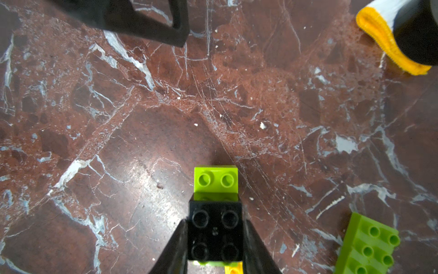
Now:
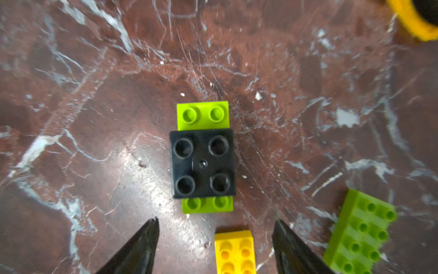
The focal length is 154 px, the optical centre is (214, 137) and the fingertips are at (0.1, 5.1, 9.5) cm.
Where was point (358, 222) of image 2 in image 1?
[362, 246]
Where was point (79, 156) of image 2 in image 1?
[106, 178]
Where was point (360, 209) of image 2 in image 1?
[363, 232]
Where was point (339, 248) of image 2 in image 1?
[345, 272]
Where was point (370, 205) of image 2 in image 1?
[372, 229]
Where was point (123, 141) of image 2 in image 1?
[144, 165]
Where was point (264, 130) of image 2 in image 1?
[268, 155]
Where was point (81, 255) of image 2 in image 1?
[103, 269]
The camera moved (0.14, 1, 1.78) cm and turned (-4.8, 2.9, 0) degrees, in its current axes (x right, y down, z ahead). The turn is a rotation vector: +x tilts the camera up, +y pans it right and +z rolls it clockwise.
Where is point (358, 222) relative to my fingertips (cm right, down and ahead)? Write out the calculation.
Match in image 1: (362, 246)
Lens distortion: small
Without the rotation = (362, 246) rotated by (4.8, -2.9, 0) degrees = (341, 224)
Disparity in x = 341 − 358 = -17 px
Pixels from centre = 341 − 214 = 127 px
Depth = (focal length × move right − pixels from centre × move ahead) ÷ disparity = (154 × 0.14 − 127 × 1.78) ÷ (-17) = (21.56 − 226.06) ÷ (-17) = -204.5 ÷ (-17) = 12.0 cm
Right of the camera ≈ 11.3 cm
Down from the camera ≈ 6.2 cm
Offset = (right, down, depth) − fingertips = (11.3, 6.2, 12.0) − (0.1, 5.1, 9.5) = (11.2, 1.1, 2.5) cm
If I closed now, would that point be between the fingertips? no
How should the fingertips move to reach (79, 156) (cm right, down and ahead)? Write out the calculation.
Match in image 1: (106, 178)
Lens distortion: small
Without the rotation = (106, 178) rotated by (4.8, -2.9, 0) degrees = (96, 166)
Disparity in x = 96 − 79 = 17 px
Pixels from centre = 96 − 214 = -118 px
Depth = (focal length × move right − pixels from centre × move ahead) ÷ disparity = (154 × 0.14 − (-118) × 1.78) ÷ 17 = (21.56 − (-210.04)) ÷ 17 = 231.6 ÷ 17 = 13.6 cm
Right of the camera = (x − centre x) × depth ÷ focal length = (79 − 214) × 13.6 ÷ 154 = -11.9 cm
Down from the camera = (y − centre y) × depth ÷ focal length = (156 − 137) × 13.6 ÷ 154 = 1.7 cm
Offset = (right, down, depth) − fingertips = (-11.9, 1.7, 13.6) − (0.1, 5.1, 9.5) = (-12.0, -3.4, 4.1) cm
If I closed now, would that point be between the fingertips? no
